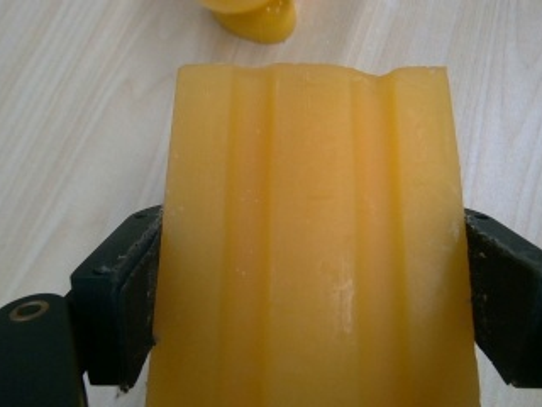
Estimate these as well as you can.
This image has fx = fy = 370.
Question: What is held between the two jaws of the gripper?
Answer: A yellow-orange grooved block

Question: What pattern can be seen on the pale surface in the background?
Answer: Wood grain

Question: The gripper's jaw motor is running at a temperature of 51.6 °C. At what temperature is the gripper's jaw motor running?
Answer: 51.6 °C

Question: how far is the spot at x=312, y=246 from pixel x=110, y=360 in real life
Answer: 4.4 cm

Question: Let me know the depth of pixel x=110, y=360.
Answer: 6.8 cm

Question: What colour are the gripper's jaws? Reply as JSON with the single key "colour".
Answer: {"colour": "black"}

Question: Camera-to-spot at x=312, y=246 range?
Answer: 7.7 cm

